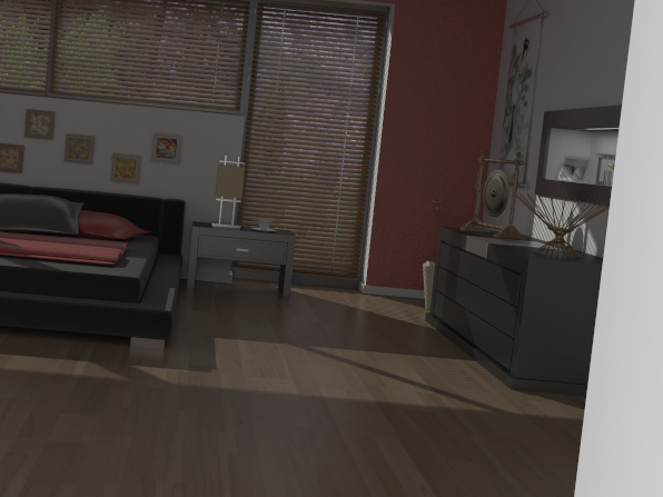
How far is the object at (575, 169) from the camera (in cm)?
580.9
